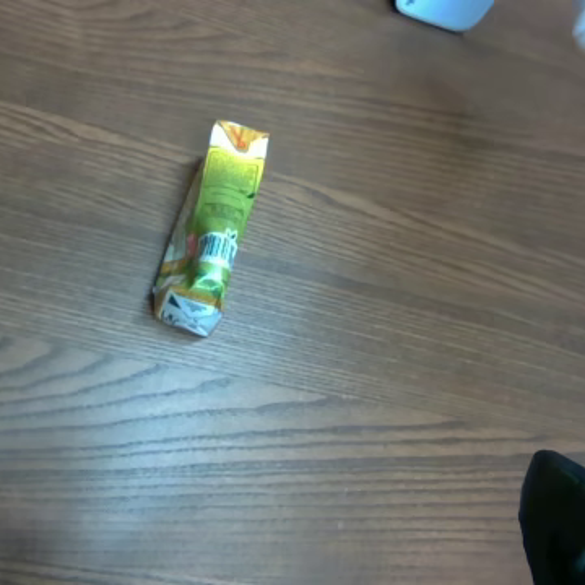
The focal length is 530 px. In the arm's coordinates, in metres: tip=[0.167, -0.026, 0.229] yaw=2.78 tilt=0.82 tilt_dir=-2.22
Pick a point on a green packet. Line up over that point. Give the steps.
Green packet: at (192, 283)
Going straight down, the gripper lands at: (116, 471)
Offset right in the image: about 0.031 m
Offset up in the image: about 0.104 m
Image right, in the arm's axes = (cos(yaw), sin(yaw)) = (cos(2.78), sin(2.78)) = (-0.935, 0.354)
Image up, in the arm's axes = (-sin(yaw), cos(yaw)) = (-0.354, -0.935)
Move = offset right * image right + offset up * image up = 0.031 * (-0.935, 0.354) + 0.104 * (-0.354, -0.935) = (-0.066, -0.086) m
New position = tip + move = (0.167, -0.026) + (-0.066, -0.086) = (0.101, -0.112) m
Distance to move = sqrt((-0.066)^2 + (-0.086)^2) = 0.108 m
Lined up already (within 0.02 m)? 0.108 >= 0.02, so no
